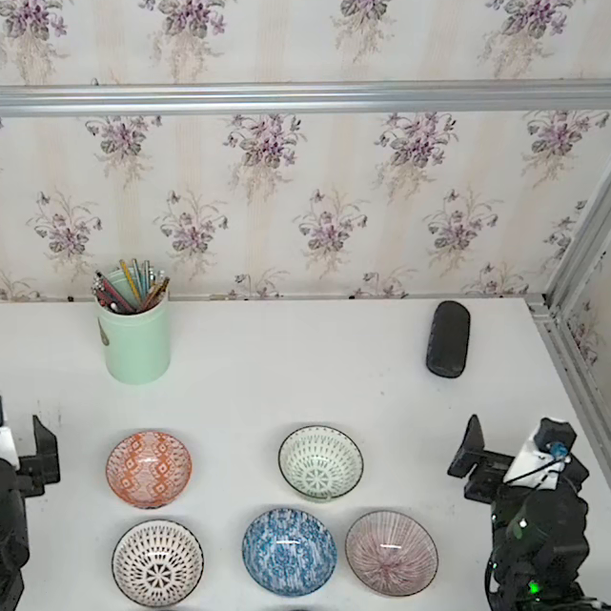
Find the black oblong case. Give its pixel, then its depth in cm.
(450, 326), 118.3 cm
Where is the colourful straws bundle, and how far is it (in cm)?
(134, 287), 107.2 cm
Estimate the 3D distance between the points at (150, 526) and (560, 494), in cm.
48.4
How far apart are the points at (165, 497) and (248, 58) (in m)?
0.616
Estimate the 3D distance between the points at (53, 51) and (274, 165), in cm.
36.3
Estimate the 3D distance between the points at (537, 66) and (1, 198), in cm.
81.9
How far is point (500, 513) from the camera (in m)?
0.760
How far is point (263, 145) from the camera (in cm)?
106.6
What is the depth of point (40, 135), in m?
1.050
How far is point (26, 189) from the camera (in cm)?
111.2
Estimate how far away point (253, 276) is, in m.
1.243
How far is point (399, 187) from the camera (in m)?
1.114
